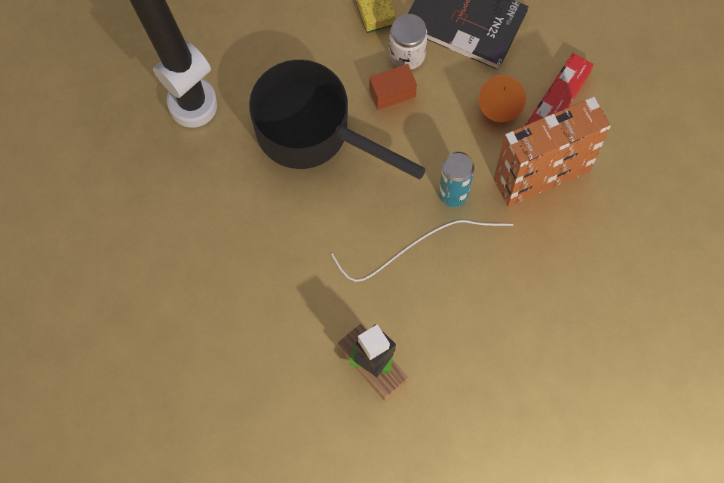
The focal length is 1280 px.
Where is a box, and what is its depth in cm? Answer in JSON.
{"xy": [550, 151], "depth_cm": 206.5}
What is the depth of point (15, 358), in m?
2.169
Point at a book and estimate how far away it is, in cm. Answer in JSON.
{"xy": [472, 26], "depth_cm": 233.9}
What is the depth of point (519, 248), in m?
2.227
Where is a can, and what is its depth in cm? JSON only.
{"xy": [456, 179], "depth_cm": 212.6}
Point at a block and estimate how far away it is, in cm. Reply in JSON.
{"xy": [373, 342], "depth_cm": 199.5}
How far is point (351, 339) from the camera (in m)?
2.148
